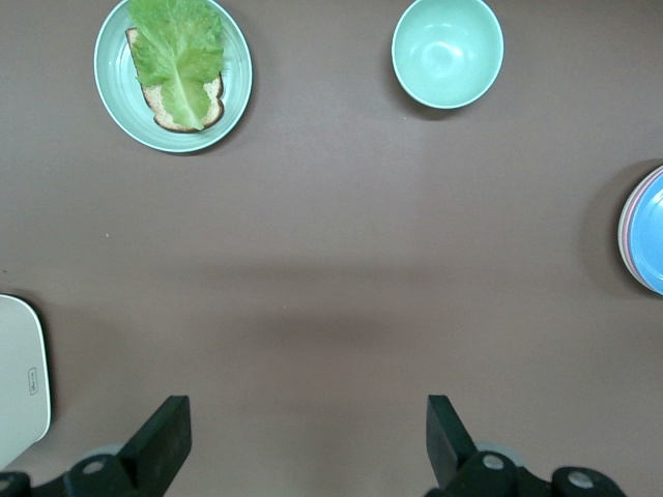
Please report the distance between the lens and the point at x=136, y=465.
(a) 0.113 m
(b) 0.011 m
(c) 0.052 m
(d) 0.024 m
a
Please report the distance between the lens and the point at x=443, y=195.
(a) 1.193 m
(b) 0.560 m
b
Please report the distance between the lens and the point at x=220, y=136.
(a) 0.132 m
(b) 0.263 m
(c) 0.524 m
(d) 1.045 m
c
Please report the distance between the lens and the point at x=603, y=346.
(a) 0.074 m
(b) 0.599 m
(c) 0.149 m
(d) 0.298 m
b
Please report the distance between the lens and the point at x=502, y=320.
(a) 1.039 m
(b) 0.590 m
b
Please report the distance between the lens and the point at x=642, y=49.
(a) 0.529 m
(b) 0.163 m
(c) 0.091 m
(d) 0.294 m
a
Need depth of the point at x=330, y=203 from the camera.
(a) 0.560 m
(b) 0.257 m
a
